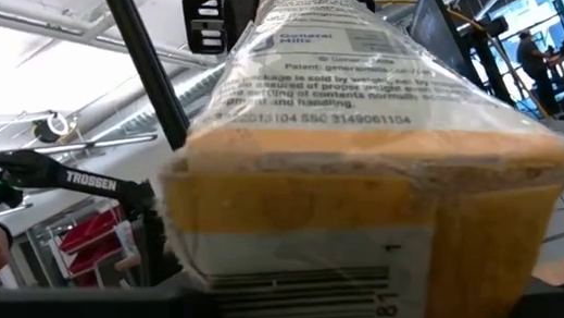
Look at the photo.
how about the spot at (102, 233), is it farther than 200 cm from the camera Yes.
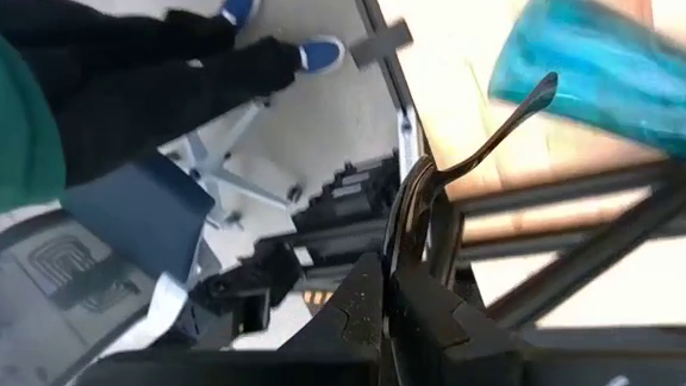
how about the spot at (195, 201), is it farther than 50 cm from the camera Yes.
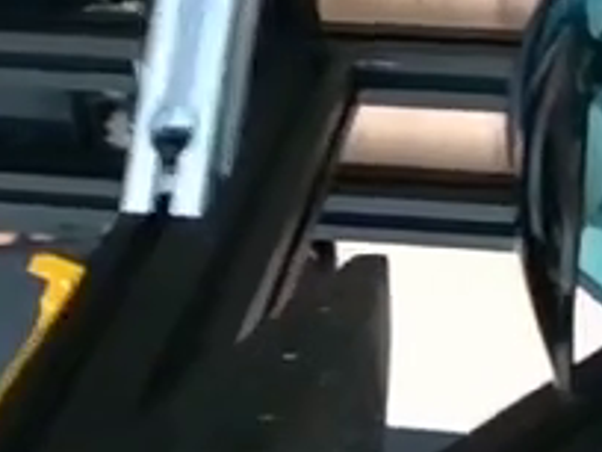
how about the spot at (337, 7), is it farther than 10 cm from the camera Yes.
